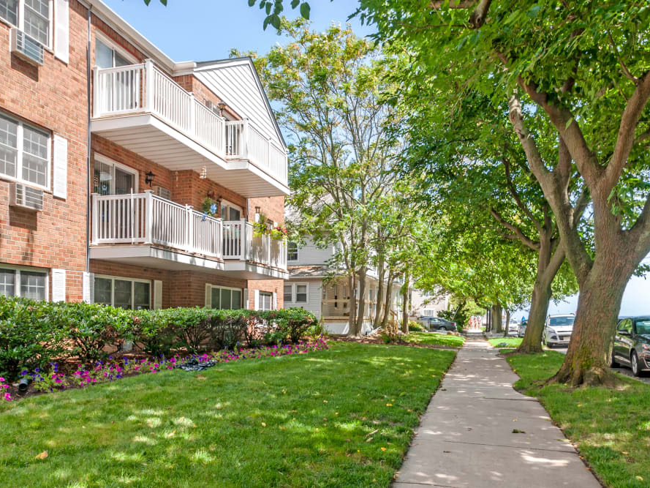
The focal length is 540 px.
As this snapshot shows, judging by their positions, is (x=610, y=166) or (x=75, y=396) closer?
(x=75, y=396)

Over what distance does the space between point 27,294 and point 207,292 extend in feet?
22.1

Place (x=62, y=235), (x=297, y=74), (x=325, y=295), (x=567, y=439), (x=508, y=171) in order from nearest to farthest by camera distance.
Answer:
(x=567, y=439)
(x=62, y=235)
(x=508, y=171)
(x=297, y=74)
(x=325, y=295)

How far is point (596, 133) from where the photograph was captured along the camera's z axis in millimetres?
10701

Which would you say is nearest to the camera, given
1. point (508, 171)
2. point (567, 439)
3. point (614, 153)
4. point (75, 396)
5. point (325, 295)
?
point (567, 439)

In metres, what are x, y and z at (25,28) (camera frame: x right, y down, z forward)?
(-5.94, -4.29, 10.59)

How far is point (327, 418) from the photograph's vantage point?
20.5 feet

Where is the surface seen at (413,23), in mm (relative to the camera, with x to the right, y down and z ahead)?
(1307, -3256, 8002)

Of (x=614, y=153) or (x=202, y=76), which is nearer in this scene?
(x=614, y=153)

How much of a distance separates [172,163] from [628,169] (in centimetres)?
1117

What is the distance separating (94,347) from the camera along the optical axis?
9.35 m

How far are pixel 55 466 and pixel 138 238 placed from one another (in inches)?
319

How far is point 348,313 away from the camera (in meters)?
33.6

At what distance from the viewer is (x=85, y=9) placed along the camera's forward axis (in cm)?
1211

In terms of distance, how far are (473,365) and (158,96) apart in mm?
10407

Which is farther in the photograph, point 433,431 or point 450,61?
point 450,61

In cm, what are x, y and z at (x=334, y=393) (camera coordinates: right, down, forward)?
(14, 221, 794)

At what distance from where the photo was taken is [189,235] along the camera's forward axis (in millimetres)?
13679

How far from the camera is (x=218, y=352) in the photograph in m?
13.0

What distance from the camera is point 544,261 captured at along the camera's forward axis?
56.4 feet

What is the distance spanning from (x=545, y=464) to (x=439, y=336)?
29.2 m

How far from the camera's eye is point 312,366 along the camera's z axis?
36.3 ft

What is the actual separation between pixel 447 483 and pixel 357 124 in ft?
68.6
